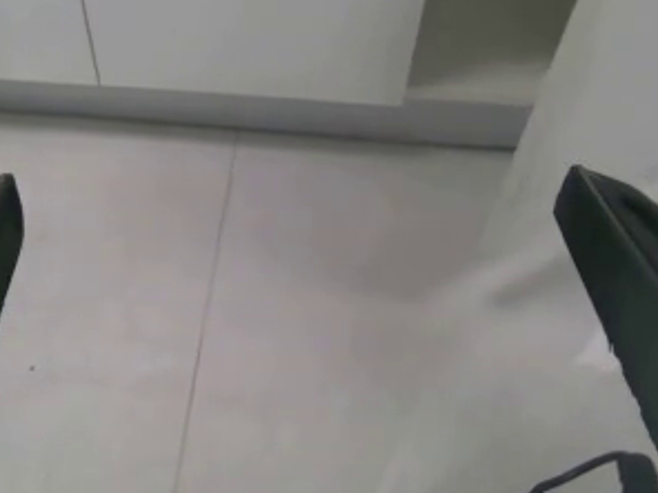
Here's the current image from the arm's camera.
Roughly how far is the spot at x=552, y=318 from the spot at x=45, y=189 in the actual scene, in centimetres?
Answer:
65.1 centimetres
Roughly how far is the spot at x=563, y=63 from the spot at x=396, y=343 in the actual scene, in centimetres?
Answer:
38.8 centimetres
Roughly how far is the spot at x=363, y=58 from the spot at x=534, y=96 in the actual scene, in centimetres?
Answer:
22.6 centimetres
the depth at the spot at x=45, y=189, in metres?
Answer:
0.916 metres
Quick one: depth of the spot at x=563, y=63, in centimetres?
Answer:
89.2 centimetres
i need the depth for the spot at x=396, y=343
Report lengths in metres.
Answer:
0.834 metres
